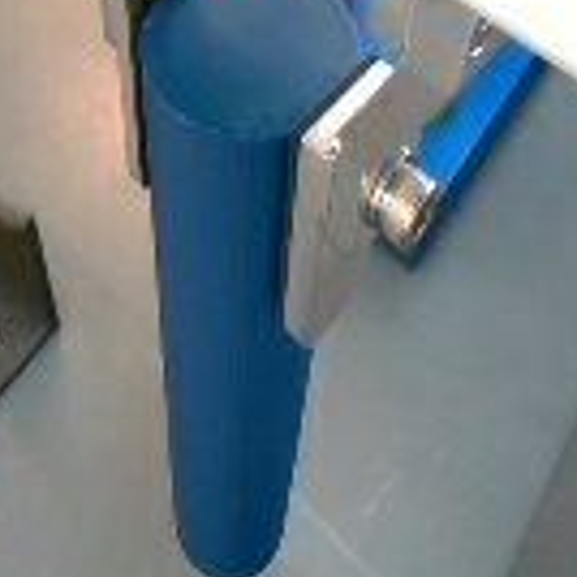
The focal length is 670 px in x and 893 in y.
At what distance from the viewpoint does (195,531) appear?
0.205 metres

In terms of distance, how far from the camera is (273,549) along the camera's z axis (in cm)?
22.0

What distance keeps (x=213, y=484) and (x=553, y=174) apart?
35.4 centimetres

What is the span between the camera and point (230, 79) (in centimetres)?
11.7

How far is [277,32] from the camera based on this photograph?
0.124 meters

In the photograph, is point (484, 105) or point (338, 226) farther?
point (484, 105)

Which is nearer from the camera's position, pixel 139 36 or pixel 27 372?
pixel 139 36

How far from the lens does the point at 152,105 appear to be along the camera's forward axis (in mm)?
117

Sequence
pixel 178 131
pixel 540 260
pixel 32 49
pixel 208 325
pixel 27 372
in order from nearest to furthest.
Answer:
pixel 178 131, pixel 208 325, pixel 27 372, pixel 540 260, pixel 32 49

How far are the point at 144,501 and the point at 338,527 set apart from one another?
0.326 ft

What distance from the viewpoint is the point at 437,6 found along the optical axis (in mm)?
102

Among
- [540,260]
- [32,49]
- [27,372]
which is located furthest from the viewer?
[32,49]

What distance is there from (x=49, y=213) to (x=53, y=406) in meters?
0.102

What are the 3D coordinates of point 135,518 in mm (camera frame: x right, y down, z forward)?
(-78, 88, 330)

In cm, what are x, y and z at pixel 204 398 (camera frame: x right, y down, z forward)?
(-2.0, 2.0, 15.9)

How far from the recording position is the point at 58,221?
40.4 centimetres

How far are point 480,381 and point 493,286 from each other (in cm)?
5.2

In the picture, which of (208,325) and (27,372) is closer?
(208,325)

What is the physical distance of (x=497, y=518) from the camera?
13.99 inches

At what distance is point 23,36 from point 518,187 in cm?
34.8

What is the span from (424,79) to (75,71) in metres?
0.401

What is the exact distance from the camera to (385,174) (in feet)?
0.364

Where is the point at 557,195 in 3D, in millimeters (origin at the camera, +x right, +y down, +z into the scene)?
(171, -44, 457)
